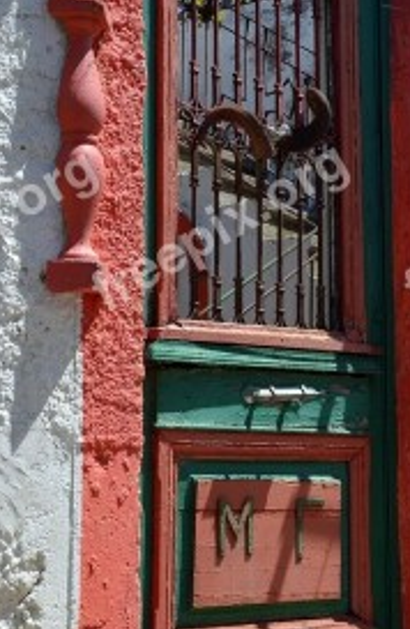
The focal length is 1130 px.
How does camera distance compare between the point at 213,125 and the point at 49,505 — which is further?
the point at 213,125

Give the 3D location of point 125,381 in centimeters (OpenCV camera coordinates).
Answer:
(-24, 21, 353)

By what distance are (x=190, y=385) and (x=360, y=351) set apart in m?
0.82

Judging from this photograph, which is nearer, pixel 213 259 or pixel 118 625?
pixel 118 625

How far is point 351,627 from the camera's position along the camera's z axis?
4208 mm

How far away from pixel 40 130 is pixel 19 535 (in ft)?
3.93

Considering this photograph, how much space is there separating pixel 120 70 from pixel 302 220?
3.93 ft

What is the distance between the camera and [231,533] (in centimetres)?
393

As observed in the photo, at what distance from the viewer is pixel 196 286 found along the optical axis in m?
4.17

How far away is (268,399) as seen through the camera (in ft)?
13.1

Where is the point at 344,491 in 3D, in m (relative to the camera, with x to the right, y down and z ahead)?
(0.53, 0.68, 4.30)

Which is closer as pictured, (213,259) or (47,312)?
(47,312)

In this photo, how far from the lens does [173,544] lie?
149 inches

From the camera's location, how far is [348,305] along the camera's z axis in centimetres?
445

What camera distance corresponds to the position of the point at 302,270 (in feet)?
15.0

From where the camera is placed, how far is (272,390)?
3998 millimetres

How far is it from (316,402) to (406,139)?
1.17 metres

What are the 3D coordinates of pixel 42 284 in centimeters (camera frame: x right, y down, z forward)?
(-48, -9, 339)

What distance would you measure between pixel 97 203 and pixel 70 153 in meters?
0.17

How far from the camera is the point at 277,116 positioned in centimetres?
448

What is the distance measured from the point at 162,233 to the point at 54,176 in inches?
20.9
